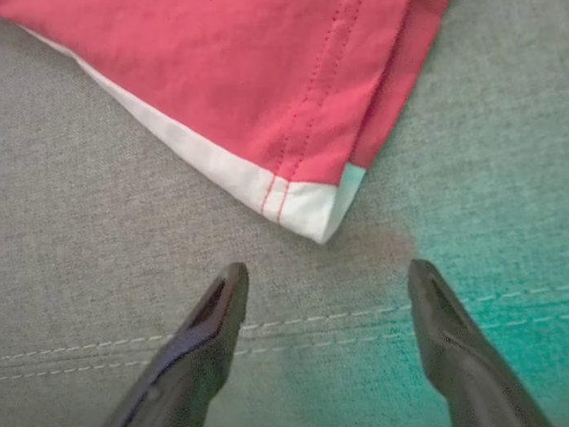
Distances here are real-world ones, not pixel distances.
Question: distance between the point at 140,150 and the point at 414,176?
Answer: around 9.4cm

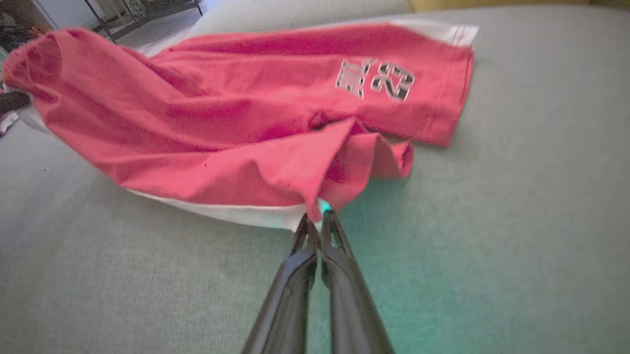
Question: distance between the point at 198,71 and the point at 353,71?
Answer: around 13.4cm

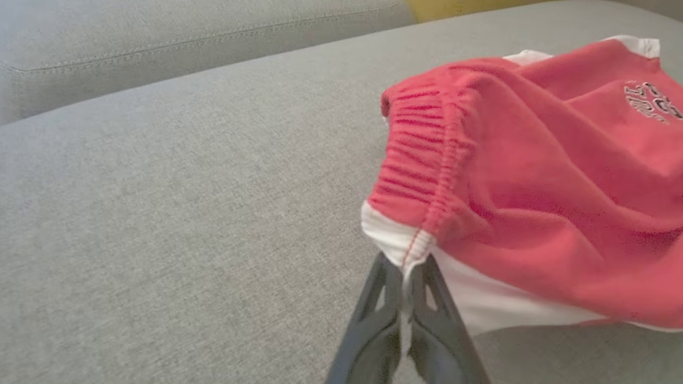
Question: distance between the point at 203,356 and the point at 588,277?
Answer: around 14.5cm

